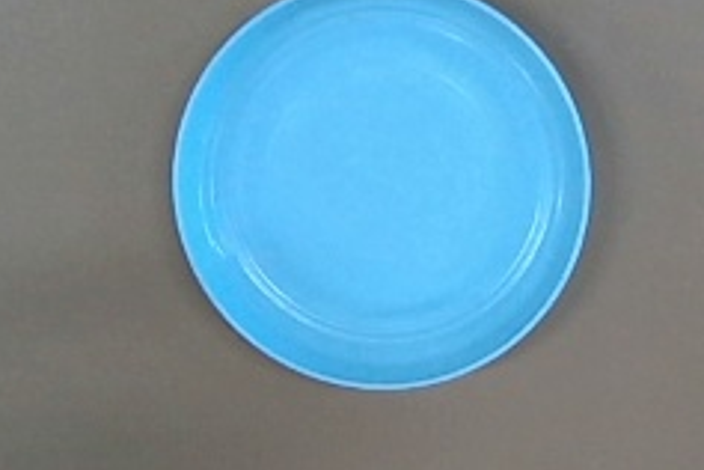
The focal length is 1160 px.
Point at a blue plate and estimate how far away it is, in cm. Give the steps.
Location: (384, 165)
Endpoints: (173, 182), (589, 182)
Size in pixels = 589 − 173 = 416 px
Actual size ≈ 19.7 cm
Depth = focal length × actual size ÷ size in pixels = 1160 × 19.7 ÷ 416 = 54.9 cm
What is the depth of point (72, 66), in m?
0.559
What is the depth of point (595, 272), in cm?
57.4
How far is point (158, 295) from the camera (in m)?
0.575
